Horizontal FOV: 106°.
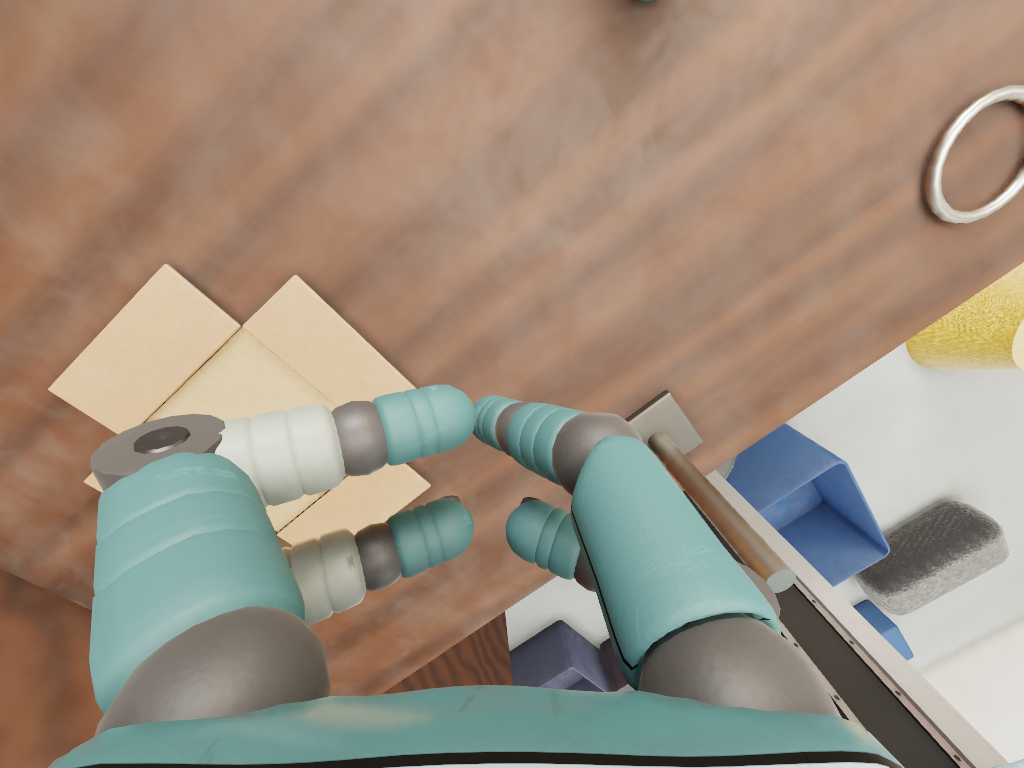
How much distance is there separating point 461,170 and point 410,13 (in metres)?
0.07

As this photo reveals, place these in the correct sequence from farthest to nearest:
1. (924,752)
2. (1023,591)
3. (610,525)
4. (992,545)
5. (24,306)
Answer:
(1023,591), (992,545), (924,752), (24,306), (610,525)

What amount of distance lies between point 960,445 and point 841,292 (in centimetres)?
177.7

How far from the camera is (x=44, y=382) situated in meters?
0.25

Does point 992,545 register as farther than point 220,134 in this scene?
Yes

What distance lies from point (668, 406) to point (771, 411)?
98mm

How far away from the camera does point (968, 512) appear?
1395 mm

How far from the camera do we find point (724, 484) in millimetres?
830

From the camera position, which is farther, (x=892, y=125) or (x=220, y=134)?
(x=892, y=125)

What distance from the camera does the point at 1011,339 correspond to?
989mm

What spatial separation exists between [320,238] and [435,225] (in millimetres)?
69

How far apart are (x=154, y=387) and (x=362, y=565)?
255mm

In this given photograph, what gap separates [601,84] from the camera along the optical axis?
0.22 metres

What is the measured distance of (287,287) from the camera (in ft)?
0.78

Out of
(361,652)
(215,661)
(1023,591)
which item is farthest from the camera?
(1023,591)

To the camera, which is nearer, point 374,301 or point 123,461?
point 123,461

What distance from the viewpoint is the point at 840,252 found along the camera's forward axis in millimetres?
274

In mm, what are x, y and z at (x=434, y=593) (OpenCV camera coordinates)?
(-72, 194, 359)

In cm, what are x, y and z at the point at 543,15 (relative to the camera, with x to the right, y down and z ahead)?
(1.7, -19.5, 20.4)

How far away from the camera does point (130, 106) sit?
0.655ft

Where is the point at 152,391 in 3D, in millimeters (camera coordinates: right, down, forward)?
(-234, 5, 251)

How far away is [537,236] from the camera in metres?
0.25

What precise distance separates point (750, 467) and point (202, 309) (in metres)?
1.33
